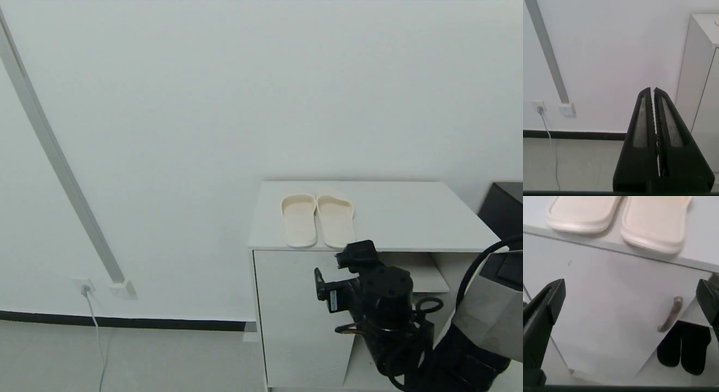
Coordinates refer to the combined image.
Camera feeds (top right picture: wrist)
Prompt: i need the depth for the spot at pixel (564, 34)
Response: 69.5cm

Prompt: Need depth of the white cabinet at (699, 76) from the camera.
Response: 50.5cm

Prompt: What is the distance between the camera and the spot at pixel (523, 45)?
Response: 74.0cm

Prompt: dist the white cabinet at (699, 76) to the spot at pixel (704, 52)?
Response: 7.6cm

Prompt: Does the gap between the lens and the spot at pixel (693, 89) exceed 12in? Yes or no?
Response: yes

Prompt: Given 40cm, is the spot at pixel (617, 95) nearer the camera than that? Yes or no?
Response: no

